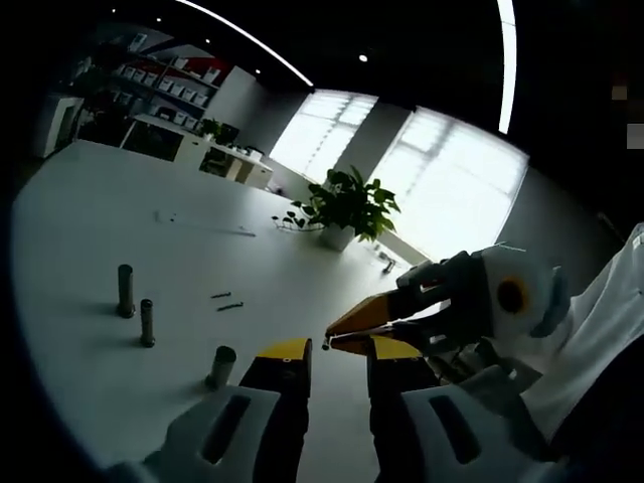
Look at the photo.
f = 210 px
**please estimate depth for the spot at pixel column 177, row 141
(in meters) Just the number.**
2.195

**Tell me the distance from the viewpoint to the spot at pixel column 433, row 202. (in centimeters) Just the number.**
234.1

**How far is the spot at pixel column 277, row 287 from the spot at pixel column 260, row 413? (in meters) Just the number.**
0.389

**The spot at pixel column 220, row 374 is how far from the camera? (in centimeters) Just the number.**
15.5

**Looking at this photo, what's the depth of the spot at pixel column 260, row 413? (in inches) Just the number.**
2.0

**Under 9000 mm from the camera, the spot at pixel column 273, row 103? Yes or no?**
yes

